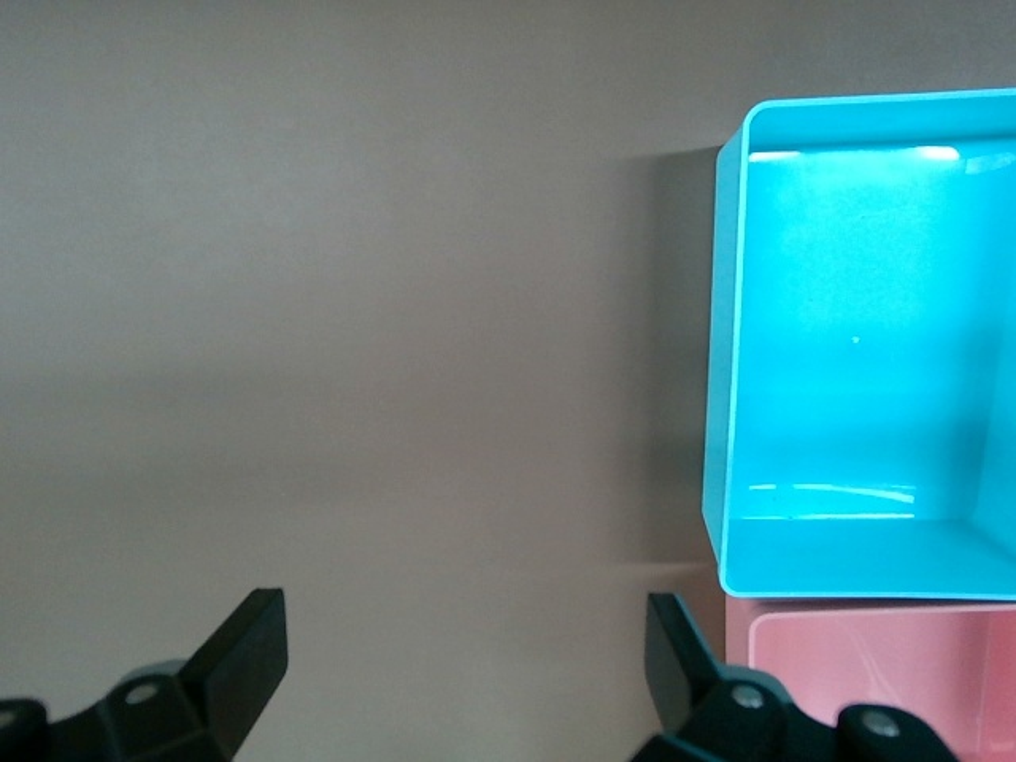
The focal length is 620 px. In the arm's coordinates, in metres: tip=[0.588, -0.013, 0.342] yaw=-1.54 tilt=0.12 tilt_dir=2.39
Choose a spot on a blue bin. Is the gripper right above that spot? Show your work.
Blue bin: at (724, 397)
Where the gripper would land: (530, 373)
Error right in the image ≈ 0.135 m
Error up in the image ≈ -0.004 m
Image right, in the arm's axes = (cos(yaw), sin(yaw)) = (cos(-1.54), sin(-1.54)) = (0.031, -1.000)
Image up, in the arm's axes = (-sin(yaw), cos(yaw)) = (1.000, 0.031)
Move = error right × image right + error up × image up = 0.135 × (0.031, -1.000) + (-0.004) × (1.000, 0.031) = (0.000, -0.135) m
New position = tip + move = (0.588, -0.013) + (0.000, -0.135) = (0.588, -0.148) m
Distance to move = √(0.000² + (-0.135)²) = 0.135 m
Lined up (within 0.02 m)? 0.135 ≥ 0.02, so no
